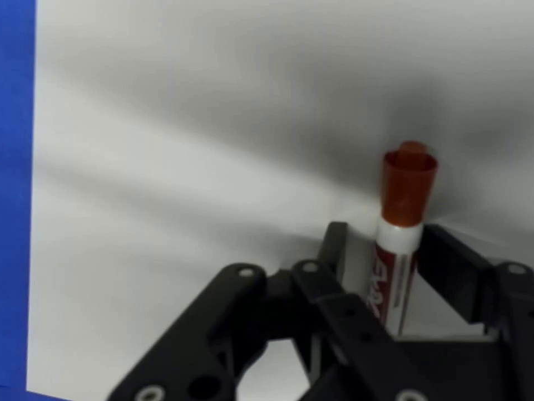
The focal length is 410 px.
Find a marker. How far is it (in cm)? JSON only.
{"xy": [409, 163], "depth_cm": 13.8}
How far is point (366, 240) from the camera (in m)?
0.166
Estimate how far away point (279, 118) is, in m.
0.139
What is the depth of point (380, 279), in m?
0.158
